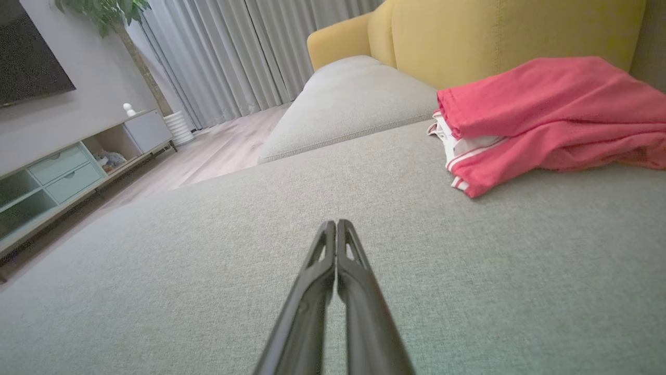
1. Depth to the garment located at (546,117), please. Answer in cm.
22.2 cm
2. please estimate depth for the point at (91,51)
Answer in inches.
95.1 in
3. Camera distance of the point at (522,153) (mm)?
217 mm
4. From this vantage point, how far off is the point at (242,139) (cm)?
248.8 cm
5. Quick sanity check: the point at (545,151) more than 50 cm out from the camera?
nope
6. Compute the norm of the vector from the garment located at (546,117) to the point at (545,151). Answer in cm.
3.5 cm
